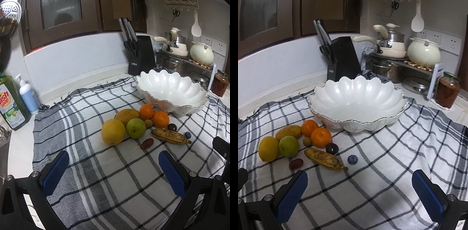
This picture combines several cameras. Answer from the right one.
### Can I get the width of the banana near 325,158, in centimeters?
2.9

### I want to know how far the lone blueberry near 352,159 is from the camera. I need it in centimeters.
25.0

